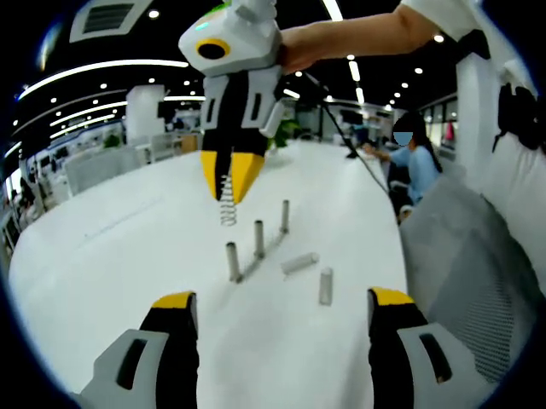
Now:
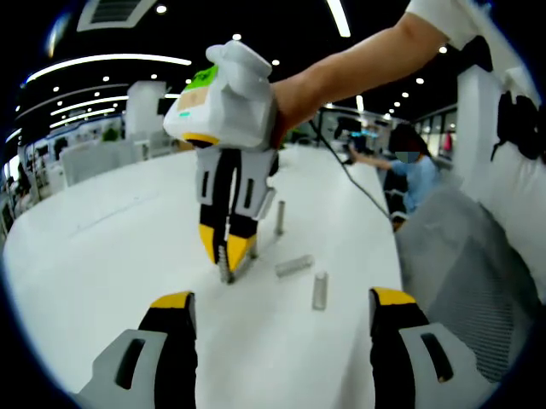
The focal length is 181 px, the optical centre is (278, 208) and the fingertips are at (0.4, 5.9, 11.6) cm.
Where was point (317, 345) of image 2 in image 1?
[324, 340]
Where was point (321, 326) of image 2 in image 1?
[327, 322]
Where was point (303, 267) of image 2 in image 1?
[308, 265]
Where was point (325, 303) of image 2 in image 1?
[332, 298]
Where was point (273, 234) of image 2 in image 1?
[279, 233]
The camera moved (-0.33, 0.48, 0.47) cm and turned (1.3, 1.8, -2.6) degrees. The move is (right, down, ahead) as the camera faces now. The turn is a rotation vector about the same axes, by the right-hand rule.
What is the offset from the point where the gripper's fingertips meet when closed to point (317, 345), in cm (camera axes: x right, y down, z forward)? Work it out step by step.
Match in image 1: (324, 340)
Lens distortion: too large to triangulate
Depth ≈ 13.4 cm
Right of the camera ≈ 3.7 cm
Down from the camera ≈ 13.1 cm
Offset = (right, down, depth) - fingertips = (3.7, 13.1, 13.4) - (0.4, 5.9, 11.6) = (3.3, 7.2, 1.8) cm
If I closed now, would that point be between the fingertips? no
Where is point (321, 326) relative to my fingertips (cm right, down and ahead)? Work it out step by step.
Match in image 1: (327, 322)
Lens distortion: too large to triangulate
Depth ≈ 15.5 cm
Right of the camera ≈ 4.4 cm
Down from the camera ≈ 12.2 cm
Offset = (right, down, depth) - fingertips = (4.4, 12.2, 15.5) - (0.4, 5.9, 11.6) = (4.0, 6.3, 3.9) cm
If I closed now, would that point be between the fingertips? no
